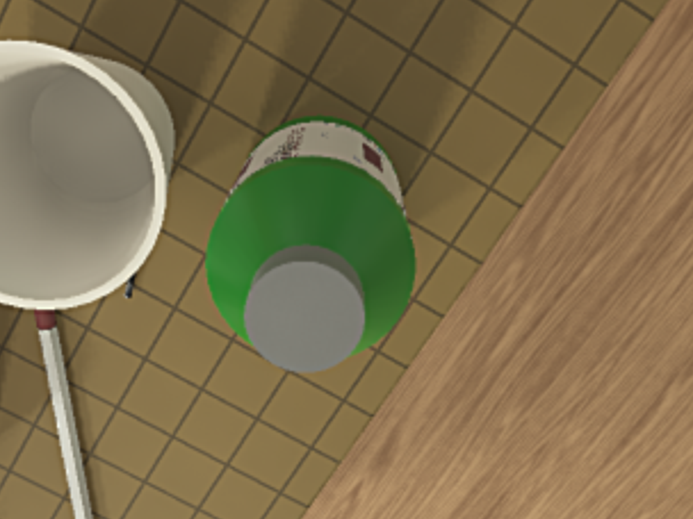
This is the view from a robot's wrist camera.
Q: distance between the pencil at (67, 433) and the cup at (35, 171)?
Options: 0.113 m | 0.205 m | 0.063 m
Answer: 0.113 m
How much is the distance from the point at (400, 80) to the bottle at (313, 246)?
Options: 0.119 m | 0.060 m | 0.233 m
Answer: 0.119 m
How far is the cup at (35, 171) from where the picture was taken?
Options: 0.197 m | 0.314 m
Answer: 0.314 m
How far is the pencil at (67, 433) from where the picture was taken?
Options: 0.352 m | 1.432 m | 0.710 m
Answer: 0.352 m
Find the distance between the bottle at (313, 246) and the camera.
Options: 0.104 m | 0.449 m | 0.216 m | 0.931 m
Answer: 0.216 m
